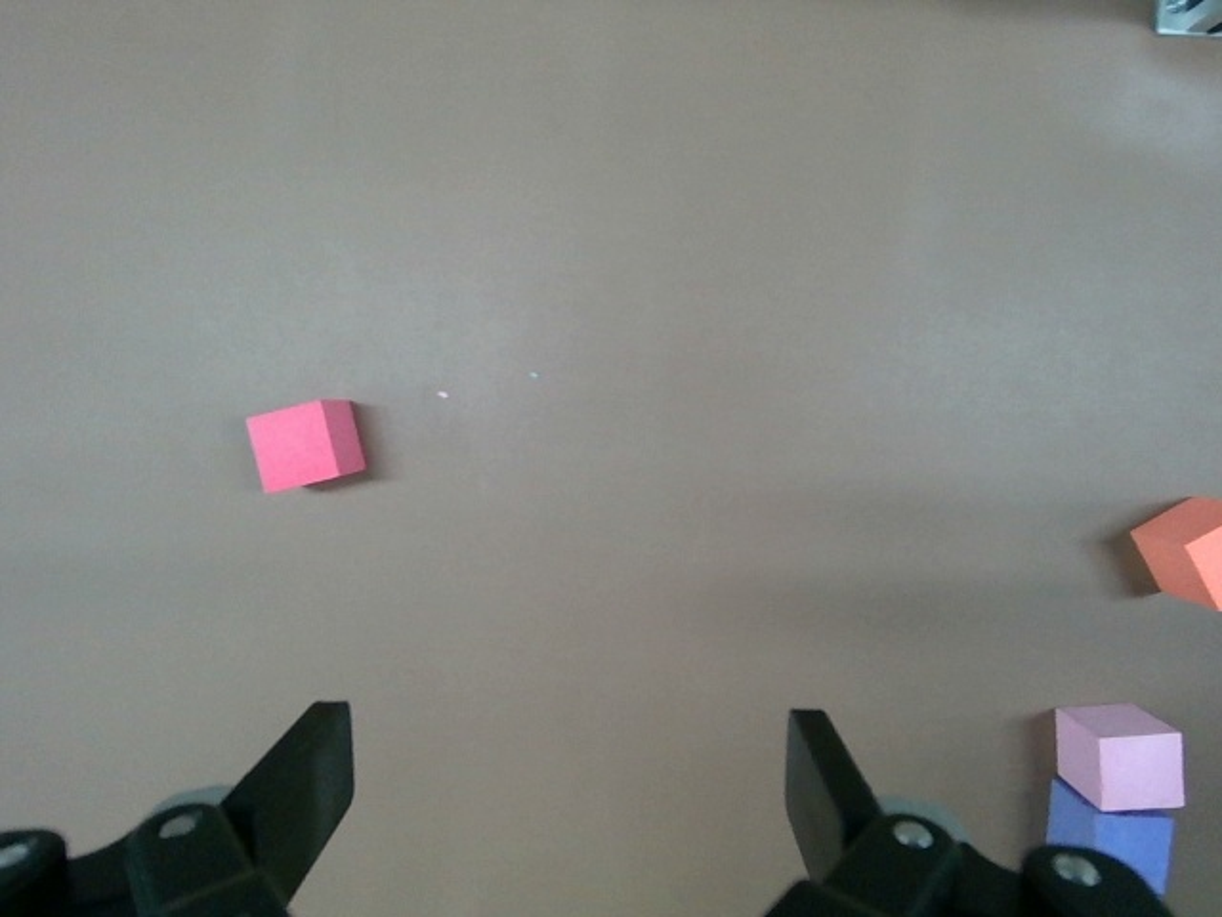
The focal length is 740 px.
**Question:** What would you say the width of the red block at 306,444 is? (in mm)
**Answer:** 81 mm

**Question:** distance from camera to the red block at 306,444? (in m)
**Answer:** 0.562 m

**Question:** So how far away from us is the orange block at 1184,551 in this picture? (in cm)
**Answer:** 54.9 cm

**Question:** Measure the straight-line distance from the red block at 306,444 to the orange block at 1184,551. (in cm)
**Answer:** 66.6 cm

